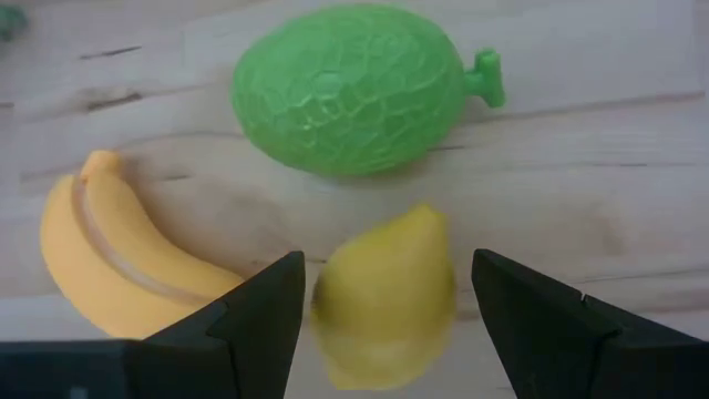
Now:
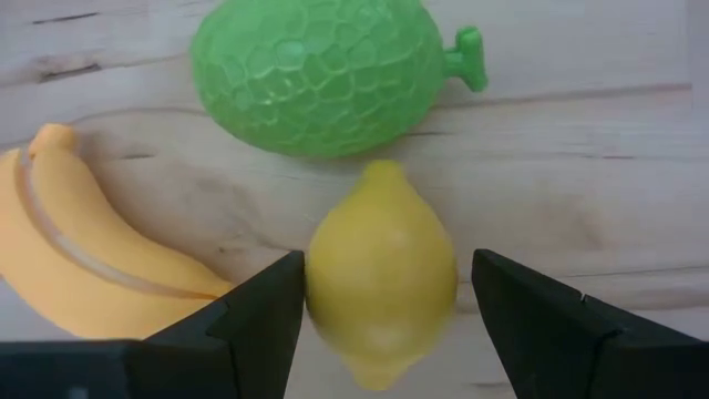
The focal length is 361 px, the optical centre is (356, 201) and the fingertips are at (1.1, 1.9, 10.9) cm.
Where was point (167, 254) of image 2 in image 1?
[204, 267]
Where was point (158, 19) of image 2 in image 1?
[195, 51]
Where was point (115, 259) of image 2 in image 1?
[161, 274]
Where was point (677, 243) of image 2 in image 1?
[698, 246]
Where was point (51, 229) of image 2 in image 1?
[104, 247]
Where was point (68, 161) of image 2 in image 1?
[114, 184]
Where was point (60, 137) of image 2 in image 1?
[107, 163]
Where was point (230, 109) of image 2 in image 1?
[271, 134]
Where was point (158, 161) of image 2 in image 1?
[197, 181]
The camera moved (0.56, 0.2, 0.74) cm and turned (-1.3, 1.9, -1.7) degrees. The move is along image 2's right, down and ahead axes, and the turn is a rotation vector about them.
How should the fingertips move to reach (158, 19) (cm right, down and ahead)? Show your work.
Same point in image 1: (195, 51)
Lens distortion: small
With the camera's turn undone = (195, 51) rotated by (1.3, -1.9, 1.7) degrees = (184, 34)
Shift in x = 184 − 158 = 26 px
Pixels from centre = 184 − 356 = -172 px
Depth = (focal length × move right − pixels from centre × move ahead) ÷ shift = (361 × 0.56 − (-172) × 0.74) ÷ 26 = (202.16 − (-127.28)) ÷ 26 = 329.44 ÷ 26 = 12.7 cm
Right of the camera ≈ -7.1 cm
Down from the camera ≈ -6.5 cm
From the fingertips = (right, down, depth) − fingertips = (-7.1, -6.5, 12.7) − (1.1, 1.9, 10.9) = (-8.2, -8.4, 1.8) cm
Would closing now pinch that exact spot? no
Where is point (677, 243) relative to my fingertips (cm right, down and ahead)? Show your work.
Same point in image 1: (698, 246)
Lens distortion: small
With the camera's turn undone = (698, 246) rotated by (1.3, -1.9, 1.7) degrees = (674, 246)
Shift in x = 674 − 677 = -3 px, too small to triangulate
Depth by eye ≈ 11.4 cm
Right of the camera ≈ 10.3 cm
Down from the camera ≈ 1.3 cm
From the fingertips = (right, down, depth) − fingertips = (10.3, 1.3, 11.4) − (1.1, 1.9, 10.9) = (9.2, -0.6, 0.5) cm
Would closing now pinch that exact spot? no
